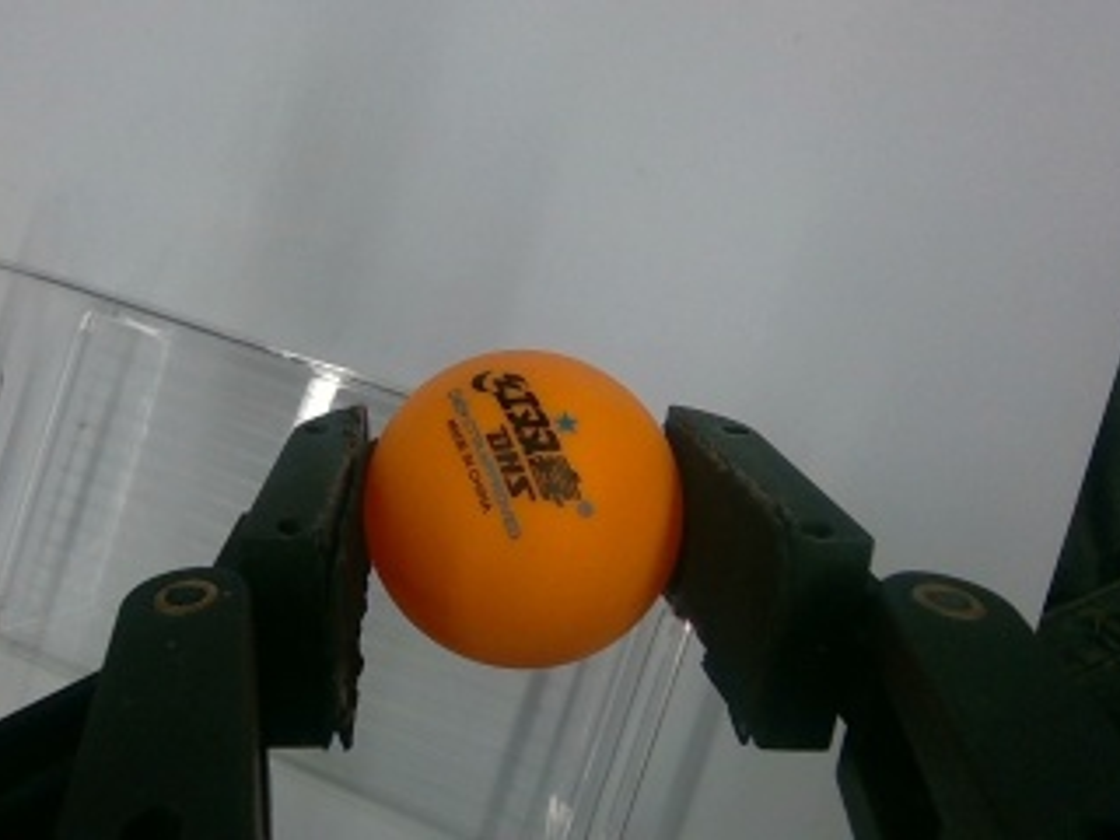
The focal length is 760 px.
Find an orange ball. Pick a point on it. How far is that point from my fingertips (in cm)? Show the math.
Where the fingertips would meet: pixel (516, 470), depth ≈ 11.4 cm
Orange ball: pixel (519, 488), depth ≈ 6.9 cm
Ahead = object depth - fingertip depth = 6.9 - 11.4 = -4.5 cm
Right of the fingertips ≈ -0.3 cm
Down from the fingertips ≈ -0.1 cm
Total distance = √(ahead² + right² + down²) = √((-4.5)² + (-0.3)² + (-0.1)²) = 4.5 cm
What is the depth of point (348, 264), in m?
0.304
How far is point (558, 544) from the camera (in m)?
0.069
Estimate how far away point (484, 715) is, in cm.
29.0
